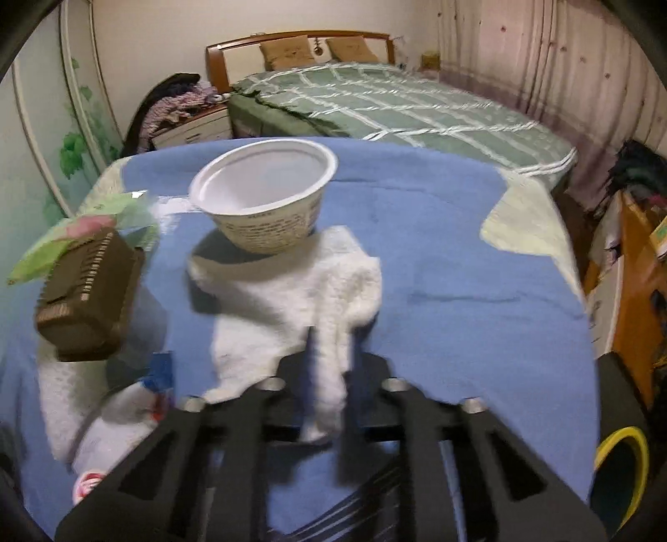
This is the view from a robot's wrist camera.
Tell me which of the spot at pixel (158, 243) and the spot at pixel (276, 230) sits nearer to the lens.

the spot at pixel (276, 230)

the spot at pixel (310, 213) further than 20 cm from cam
Answer yes or no.

no

I'm trying to figure out if the spot at pixel (516, 104) or the spot at pixel (515, 379) is closer to the camera. Which?

the spot at pixel (515, 379)

how far the spot at pixel (516, 104) from the spot at pixel (444, 308)
Measure in centimeters.

294.6 cm

Depth order question: does the spot at pixel (234, 372) come after the spot at pixel (444, 308) going away from the camera? Answer yes or no.

no

